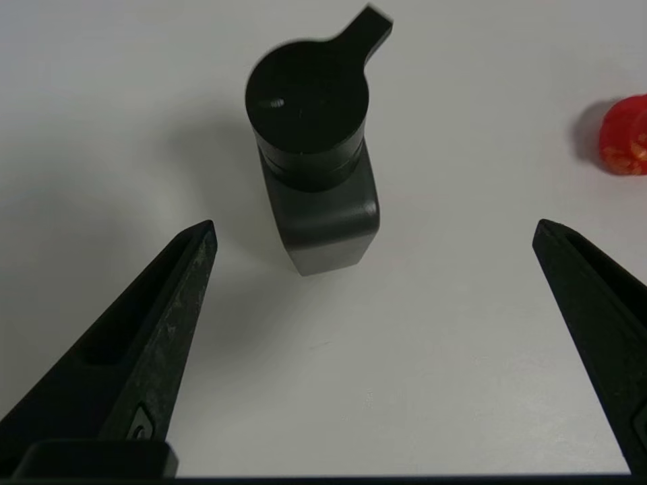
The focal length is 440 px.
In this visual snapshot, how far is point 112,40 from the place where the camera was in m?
0.265

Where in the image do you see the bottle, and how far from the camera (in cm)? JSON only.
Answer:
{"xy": [323, 213], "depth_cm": 14.2}

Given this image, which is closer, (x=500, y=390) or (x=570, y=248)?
(x=570, y=248)

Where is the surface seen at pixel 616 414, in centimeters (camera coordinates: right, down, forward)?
(5.9, 3.5, 8.6)

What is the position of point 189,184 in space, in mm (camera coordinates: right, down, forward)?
(-77, -34, 253)

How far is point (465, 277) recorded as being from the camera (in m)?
0.247

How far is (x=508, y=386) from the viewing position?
23.9 cm

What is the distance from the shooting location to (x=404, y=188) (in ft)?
0.831

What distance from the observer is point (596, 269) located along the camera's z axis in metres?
0.096

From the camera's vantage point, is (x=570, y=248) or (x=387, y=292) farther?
(x=387, y=292)

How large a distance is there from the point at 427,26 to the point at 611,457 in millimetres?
273

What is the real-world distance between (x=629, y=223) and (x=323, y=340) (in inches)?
7.59

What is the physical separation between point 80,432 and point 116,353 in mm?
18

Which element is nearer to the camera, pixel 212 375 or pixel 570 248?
pixel 570 248

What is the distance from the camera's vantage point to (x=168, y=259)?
0.102 metres

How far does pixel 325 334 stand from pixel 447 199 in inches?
4.13

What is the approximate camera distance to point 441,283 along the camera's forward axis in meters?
0.246

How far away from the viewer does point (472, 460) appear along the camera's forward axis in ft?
0.770
